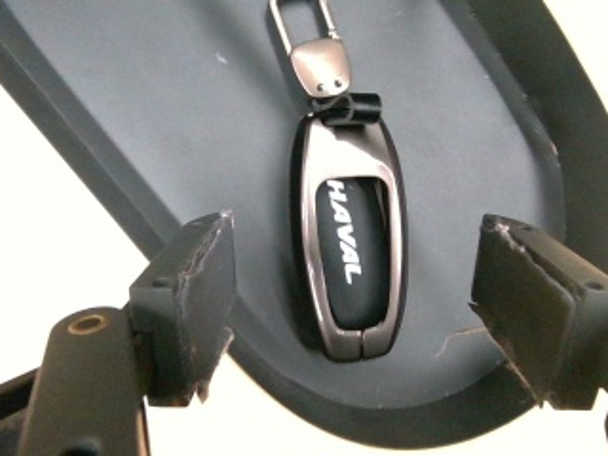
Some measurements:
hey which is further back, the black oval tray @ (137, 114) or pixel (572, 335)
Answer in a sentence.
It's the black oval tray @ (137, 114).

Give me the depth of pixel (394, 342). Give it in cm. No need to be exact. Tell me briefly.
15 centimeters or so.

How far into the scene is the Haval car key @ (350, 253), counting from the camera in cm? No need to be exact. Answer in a sentence.
Its depth is about 15 centimeters.

does pixel (304, 287) sit further than 29 centimeters away from the lens
Write 1 for yes and 0 for no.
0

